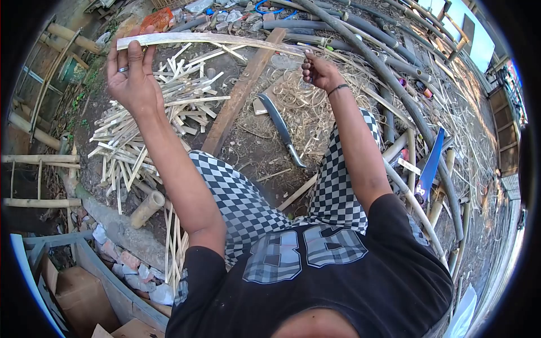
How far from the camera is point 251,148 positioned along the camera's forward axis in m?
0.75

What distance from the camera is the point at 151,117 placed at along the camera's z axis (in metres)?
0.20

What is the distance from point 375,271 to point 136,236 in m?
0.96

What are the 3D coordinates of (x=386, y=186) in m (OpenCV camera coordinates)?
(0.244, 0.042, 0.297)

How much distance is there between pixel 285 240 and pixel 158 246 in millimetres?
677

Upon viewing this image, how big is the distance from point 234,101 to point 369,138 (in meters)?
0.59

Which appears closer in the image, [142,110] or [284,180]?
[142,110]

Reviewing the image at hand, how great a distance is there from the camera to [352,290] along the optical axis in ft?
0.49

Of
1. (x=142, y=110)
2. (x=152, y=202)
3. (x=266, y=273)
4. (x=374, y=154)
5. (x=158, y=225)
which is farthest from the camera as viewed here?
(x=158, y=225)

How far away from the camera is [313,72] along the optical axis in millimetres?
420

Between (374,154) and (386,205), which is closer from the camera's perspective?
(386,205)

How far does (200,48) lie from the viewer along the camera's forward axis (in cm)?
87.5

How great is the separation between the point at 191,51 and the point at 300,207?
1136 millimetres

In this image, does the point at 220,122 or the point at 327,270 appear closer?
the point at 327,270

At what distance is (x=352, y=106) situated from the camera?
34.1 cm

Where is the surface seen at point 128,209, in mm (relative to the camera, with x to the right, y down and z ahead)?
(-799, 244, 729)

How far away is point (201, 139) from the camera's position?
767mm

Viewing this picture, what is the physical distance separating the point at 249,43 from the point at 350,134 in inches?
11.10

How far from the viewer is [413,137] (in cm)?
66.8

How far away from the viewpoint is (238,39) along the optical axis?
25.7 centimetres

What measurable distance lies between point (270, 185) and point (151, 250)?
2.172ft

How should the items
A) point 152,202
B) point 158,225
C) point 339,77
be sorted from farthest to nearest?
point 158,225
point 152,202
point 339,77

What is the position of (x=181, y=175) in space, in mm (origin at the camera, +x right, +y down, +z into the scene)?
(-142, 15, 260)
